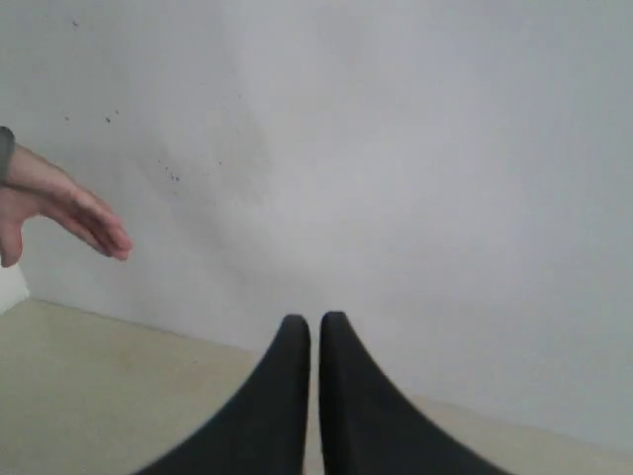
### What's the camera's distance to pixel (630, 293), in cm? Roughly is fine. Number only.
53

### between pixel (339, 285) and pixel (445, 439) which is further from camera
pixel (339, 285)

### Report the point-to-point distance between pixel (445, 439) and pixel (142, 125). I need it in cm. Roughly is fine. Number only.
74

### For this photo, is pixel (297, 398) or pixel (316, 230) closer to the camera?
pixel (297, 398)

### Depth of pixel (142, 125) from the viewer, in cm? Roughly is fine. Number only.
73

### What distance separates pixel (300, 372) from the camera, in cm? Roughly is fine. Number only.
9

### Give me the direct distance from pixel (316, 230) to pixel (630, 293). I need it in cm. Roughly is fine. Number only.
37

